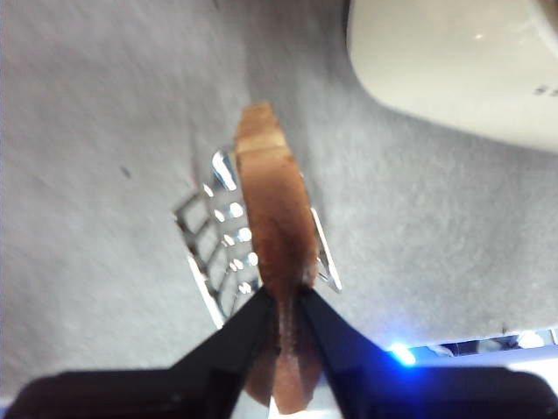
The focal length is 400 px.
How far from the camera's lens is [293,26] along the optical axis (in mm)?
265

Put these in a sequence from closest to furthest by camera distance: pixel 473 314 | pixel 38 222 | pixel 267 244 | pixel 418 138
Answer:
1. pixel 267 244
2. pixel 38 222
3. pixel 418 138
4. pixel 473 314

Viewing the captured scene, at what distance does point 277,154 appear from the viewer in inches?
4.23

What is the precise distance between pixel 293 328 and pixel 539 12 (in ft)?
0.374

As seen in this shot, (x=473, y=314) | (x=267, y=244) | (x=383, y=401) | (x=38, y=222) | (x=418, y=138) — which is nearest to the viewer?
(x=383, y=401)

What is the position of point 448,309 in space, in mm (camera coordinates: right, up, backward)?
(137, -81, -321)

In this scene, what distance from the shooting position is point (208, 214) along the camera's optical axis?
0.279m

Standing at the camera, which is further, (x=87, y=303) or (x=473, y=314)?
(x=473, y=314)

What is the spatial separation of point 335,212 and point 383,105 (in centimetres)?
8.4

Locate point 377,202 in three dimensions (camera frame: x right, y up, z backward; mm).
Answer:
(73, 6, -296)

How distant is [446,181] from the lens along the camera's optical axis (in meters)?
0.301

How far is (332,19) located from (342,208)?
5.09 inches

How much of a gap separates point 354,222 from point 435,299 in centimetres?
9.6

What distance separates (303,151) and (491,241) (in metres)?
0.170

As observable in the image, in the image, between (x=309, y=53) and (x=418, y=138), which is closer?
(x=309, y=53)

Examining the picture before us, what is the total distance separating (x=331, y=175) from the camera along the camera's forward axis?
287 mm

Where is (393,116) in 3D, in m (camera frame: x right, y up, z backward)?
(0.083, 0.067, -0.286)

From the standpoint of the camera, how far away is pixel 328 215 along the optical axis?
0.292 metres

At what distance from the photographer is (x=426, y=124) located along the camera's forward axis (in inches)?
11.43

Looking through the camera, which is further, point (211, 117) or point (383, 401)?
point (211, 117)

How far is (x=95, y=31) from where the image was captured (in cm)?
24.9

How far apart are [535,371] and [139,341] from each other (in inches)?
13.23

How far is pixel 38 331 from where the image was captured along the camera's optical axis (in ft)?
0.906
